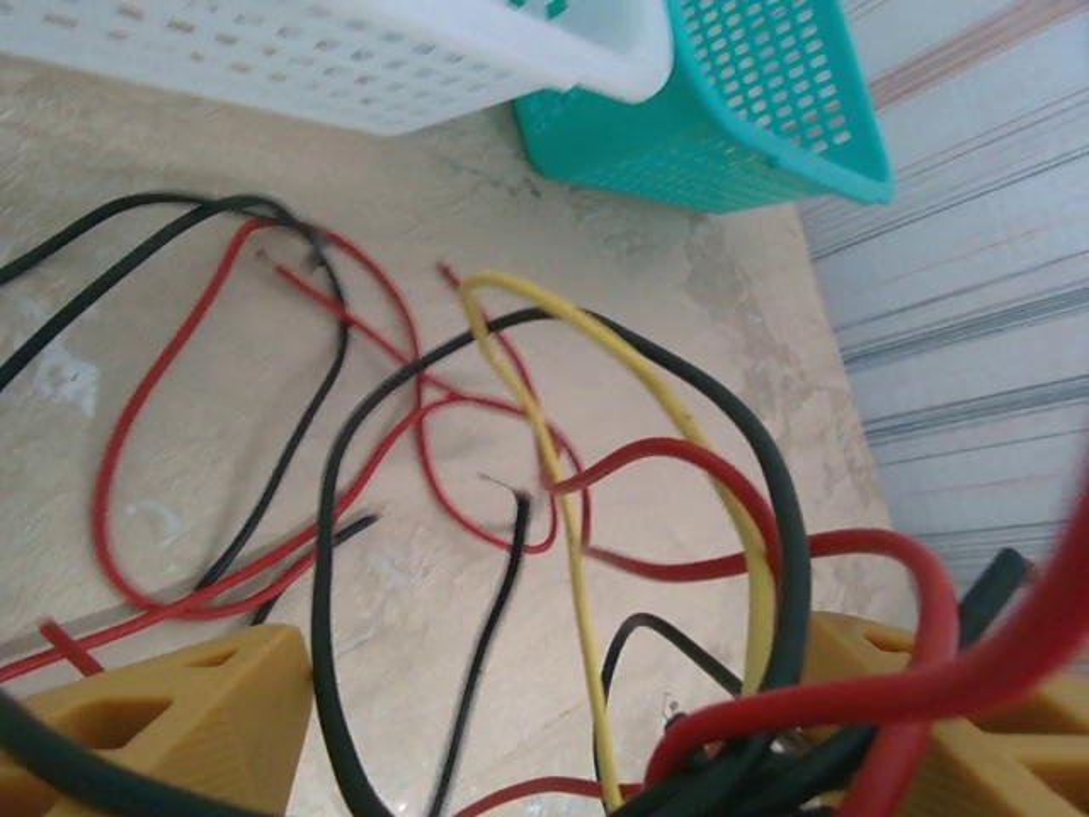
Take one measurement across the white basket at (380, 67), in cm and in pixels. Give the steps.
Physical size ≈ 17.2 cm
Opposite edges: (74, 67), (669, 67)
Size in the image = 669 − 74 = 595 px
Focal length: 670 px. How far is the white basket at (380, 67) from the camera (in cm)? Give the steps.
Distance from the camera = focal length × physical size ÷ size in the image = 670 × 17.2 ÷ 595 = 19.4 cm
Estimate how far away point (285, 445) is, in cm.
20.2
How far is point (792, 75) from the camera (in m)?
0.432
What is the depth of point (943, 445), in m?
0.603
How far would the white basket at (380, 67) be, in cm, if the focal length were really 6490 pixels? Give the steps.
Distance from the camera = focal length × physical size ÷ size in the image = 6490 × 17.2 ÷ 595 = 187.6 cm
